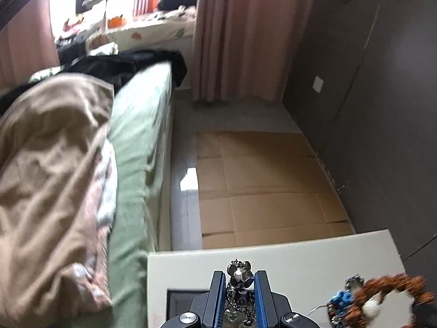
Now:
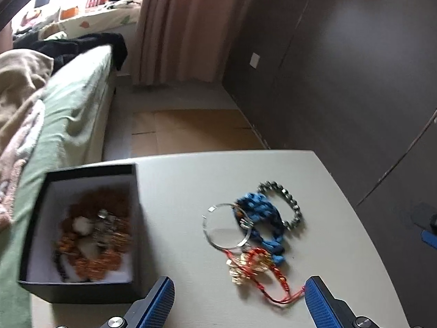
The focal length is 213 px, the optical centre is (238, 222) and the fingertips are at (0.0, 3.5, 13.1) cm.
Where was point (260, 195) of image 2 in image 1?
[348, 293]
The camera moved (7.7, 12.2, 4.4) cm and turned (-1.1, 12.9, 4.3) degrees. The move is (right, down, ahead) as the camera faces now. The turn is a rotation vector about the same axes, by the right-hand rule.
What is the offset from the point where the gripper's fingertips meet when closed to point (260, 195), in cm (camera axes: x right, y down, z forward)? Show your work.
Match in image 1: (348, 293)
Lens distortion: too large to triangulate
Estimated depth: about 25.6 cm
Right of the camera = (x - centre x) * depth / focal length = (260 - 238) * 25.6 / 213 = 2.6 cm
Down from the camera = (y - centre y) * depth / focal length = (195 - 222) * 25.6 / 213 = -3.2 cm
Offset = (right, down, depth) - fingertips = (2.6, -3.2, 25.6) - (0.0, 3.5, 13.1) = (2.6, -6.7, 12.5) cm
Between the fingers? no
